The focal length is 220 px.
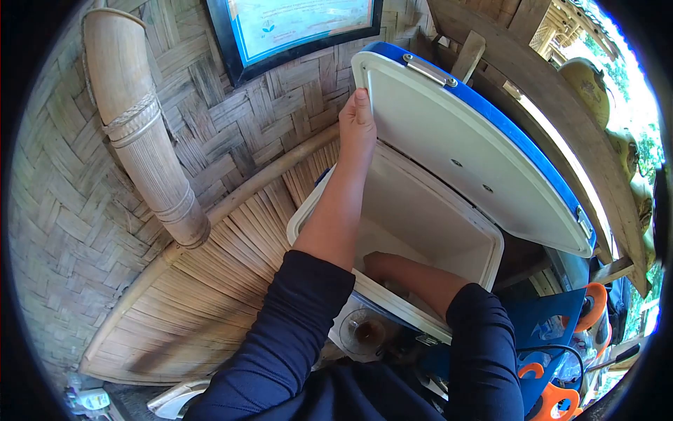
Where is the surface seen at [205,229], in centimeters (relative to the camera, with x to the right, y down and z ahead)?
(-24.0, 2.5, 33.3)

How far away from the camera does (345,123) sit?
278mm

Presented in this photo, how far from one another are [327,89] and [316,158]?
0.175 m

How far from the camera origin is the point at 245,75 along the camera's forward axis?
9.99 inches

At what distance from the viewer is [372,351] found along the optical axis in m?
0.525

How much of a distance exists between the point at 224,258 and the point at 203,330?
37.3cm

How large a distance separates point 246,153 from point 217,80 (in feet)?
0.537

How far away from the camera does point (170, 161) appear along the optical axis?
0.690 feet

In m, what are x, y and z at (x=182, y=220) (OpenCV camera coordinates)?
(-0.244, 0.007, 0.270)

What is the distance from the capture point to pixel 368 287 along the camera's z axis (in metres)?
0.301

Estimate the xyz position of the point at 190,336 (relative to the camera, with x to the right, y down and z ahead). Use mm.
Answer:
(-543, 439, 552)

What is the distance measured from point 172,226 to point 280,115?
284mm

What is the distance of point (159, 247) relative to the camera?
0.330m

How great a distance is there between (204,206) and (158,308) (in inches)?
14.53

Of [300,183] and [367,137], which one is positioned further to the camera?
[300,183]

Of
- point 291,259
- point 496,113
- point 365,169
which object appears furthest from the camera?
point 365,169

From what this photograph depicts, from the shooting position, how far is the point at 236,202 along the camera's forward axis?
406 mm

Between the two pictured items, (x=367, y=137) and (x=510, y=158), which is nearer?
(x=510, y=158)

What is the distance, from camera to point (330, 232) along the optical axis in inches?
10.19

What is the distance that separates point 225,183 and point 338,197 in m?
0.264

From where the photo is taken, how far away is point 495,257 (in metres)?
0.338

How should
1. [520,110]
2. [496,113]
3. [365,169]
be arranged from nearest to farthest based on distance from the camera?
[496,113], [365,169], [520,110]
